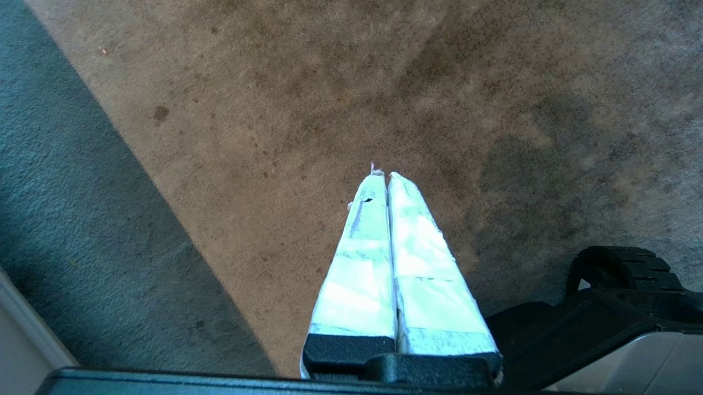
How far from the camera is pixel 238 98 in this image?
1.622 feet

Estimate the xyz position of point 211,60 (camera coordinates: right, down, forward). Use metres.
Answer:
(-0.193, -0.198, 0.486)

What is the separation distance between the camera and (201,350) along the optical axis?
1.886ft

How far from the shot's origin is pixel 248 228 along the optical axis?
0.532m

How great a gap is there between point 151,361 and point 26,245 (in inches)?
10.40

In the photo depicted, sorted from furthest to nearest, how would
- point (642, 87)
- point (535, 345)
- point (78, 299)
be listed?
point (78, 299)
point (642, 87)
point (535, 345)

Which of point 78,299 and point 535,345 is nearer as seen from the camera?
point 535,345

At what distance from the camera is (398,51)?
0.476m

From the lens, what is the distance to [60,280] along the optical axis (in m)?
0.558

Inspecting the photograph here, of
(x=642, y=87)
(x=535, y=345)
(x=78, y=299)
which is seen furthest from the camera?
(x=78, y=299)

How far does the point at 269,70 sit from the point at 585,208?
489 mm

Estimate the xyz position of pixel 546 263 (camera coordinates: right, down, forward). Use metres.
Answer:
(0.290, 0.089, 0.529)

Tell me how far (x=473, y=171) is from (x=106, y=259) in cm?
57.2

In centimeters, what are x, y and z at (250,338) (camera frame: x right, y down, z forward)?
(-16.3, 21.6, 56.9)

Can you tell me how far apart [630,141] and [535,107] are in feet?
0.468

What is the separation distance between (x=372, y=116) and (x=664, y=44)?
1.289 feet

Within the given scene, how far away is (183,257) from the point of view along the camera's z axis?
1.784 ft

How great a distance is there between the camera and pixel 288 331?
0.564 m

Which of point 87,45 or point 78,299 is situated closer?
point 87,45

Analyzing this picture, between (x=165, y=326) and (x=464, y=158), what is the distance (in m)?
0.534

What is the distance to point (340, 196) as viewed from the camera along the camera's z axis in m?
0.517

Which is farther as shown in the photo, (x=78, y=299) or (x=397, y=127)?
(x=78, y=299)

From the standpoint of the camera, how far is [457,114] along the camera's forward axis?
19.29 inches
